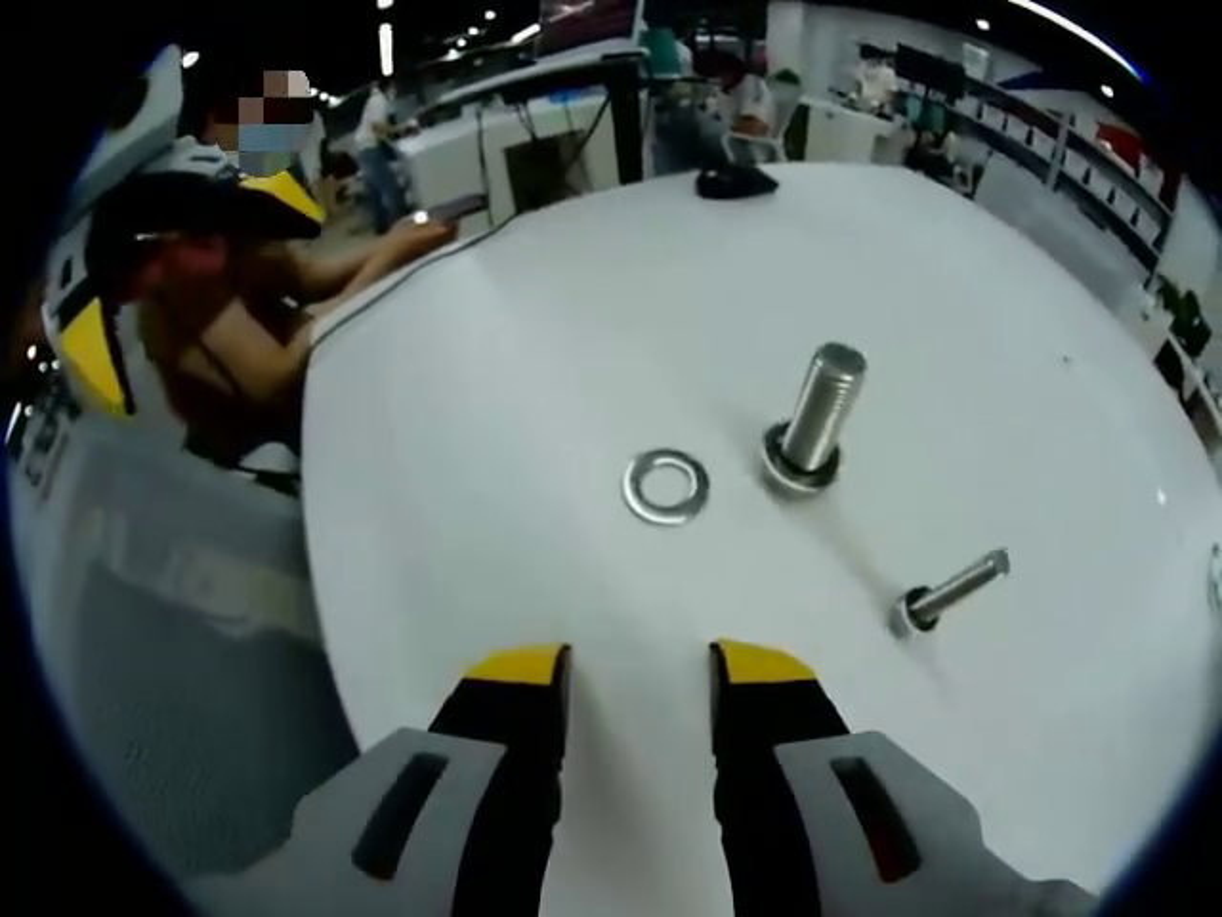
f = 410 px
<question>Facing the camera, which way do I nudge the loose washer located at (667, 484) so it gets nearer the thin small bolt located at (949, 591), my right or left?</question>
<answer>Left</answer>
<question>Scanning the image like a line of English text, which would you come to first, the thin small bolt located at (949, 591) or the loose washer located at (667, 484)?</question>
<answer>The loose washer</answer>
